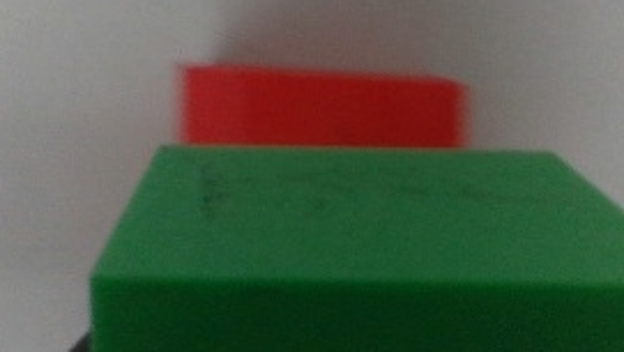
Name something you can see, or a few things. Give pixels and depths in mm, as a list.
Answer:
- red cube (321, 109): 207 mm

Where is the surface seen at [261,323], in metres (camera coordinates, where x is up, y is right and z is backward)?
(-0.012, -0.004, -0.088)

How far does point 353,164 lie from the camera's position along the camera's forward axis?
0.133m

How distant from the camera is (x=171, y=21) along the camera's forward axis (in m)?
0.225

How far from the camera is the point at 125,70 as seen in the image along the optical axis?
8.91 inches

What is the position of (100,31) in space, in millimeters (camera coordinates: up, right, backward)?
(32, -46, -225)

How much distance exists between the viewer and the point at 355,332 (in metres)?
0.089

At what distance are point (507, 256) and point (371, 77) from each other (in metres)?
0.133

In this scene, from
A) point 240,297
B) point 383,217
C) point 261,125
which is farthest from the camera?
point 261,125

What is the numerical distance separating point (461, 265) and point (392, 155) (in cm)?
4.8

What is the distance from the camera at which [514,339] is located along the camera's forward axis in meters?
0.090

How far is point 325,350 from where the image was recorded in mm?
89

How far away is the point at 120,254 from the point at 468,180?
4.9cm

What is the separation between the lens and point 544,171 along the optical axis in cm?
13.1

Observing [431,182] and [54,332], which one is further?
[54,332]

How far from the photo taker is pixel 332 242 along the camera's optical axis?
0.322 ft

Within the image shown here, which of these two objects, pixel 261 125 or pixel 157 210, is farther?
pixel 261 125
